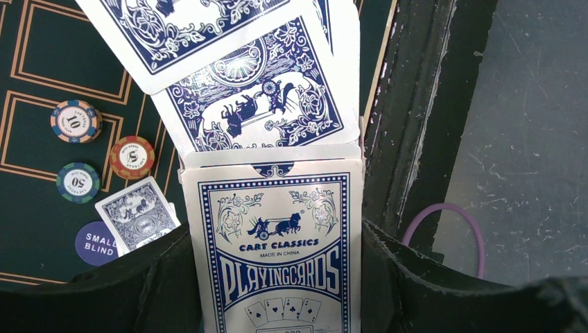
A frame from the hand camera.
Depth-wise, of the spot at (x=69, y=199) and the spot at (x=310, y=146), the nearer is the spot at (x=310, y=146).
Looking at the spot at (x=245, y=240) and the spot at (x=427, y=29), what sits nearer the lens is the spot at (x=245, y=240).
Looking through the camera, the dark blue button near (x=96, y=243) is about 0.303 meters away.
Measured from the camera, the spot at (x=504, y=229) is 0.359 meters away.
